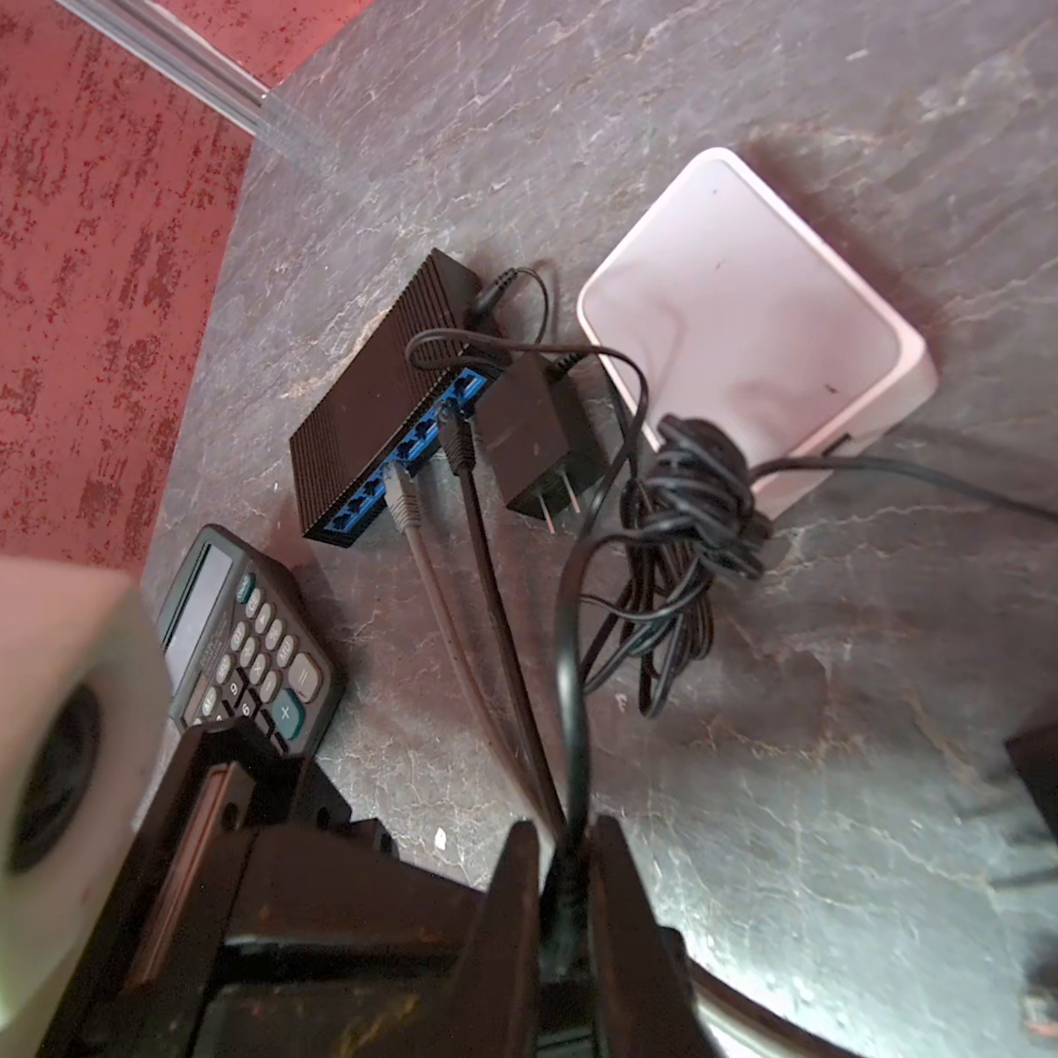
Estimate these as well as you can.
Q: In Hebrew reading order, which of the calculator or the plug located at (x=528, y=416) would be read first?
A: the plug
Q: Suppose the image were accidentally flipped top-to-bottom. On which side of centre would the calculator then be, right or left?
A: left
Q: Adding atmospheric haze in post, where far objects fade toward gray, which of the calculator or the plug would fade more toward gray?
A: the calculator
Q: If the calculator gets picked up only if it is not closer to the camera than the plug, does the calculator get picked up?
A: yes
